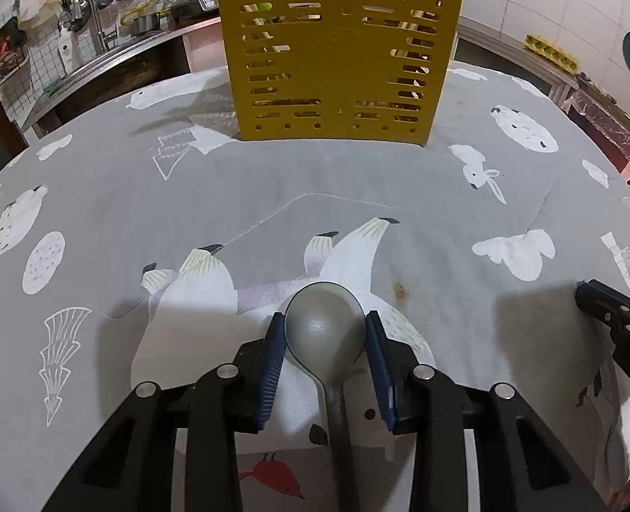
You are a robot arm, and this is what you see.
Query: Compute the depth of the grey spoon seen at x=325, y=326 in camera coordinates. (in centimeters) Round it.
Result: about 12 cm
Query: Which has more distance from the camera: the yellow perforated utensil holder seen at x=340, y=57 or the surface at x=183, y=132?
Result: the surface at x=183, y=132
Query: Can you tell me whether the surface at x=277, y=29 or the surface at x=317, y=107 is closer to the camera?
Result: the surface at x=277, y=29
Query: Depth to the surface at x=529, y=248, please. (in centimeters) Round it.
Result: about 15 cm
